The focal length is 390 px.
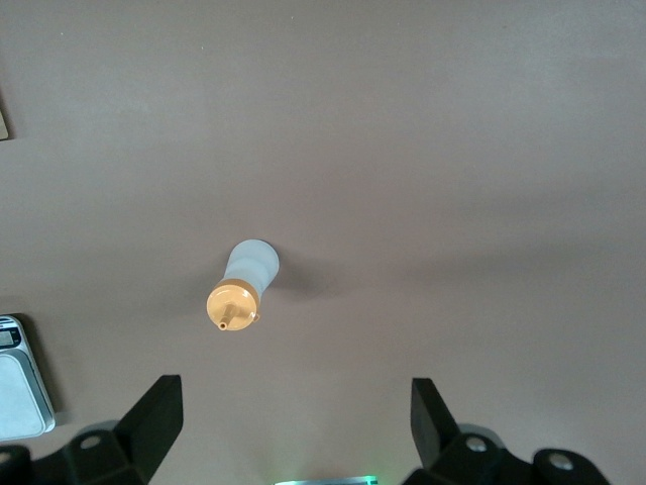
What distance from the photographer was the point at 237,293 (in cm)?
40.7

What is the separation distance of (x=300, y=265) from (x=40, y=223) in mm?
376

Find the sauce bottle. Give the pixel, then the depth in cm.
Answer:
(242, 288), 41.0 cm

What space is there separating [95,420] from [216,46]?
2.011ft

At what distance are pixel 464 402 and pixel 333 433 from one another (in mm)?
219

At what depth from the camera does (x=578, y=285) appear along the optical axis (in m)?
0.568

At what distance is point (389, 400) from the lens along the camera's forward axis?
624 mm

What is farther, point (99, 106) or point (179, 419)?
point (99, 106)

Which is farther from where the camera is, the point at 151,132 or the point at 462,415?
the point at 462,415

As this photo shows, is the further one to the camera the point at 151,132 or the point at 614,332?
the point at 614,332

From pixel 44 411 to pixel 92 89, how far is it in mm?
493

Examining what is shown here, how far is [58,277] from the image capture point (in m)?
0.575

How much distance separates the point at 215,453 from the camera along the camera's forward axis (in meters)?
0.655

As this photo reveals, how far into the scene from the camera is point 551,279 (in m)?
0.567

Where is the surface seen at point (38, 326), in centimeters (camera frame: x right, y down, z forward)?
(-44.3, 12.8, 59.7)

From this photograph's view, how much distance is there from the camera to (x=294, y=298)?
1.900 feet

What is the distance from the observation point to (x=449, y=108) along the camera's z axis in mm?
506

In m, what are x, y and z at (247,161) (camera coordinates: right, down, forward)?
(-0.105, -0.112, 0.527)
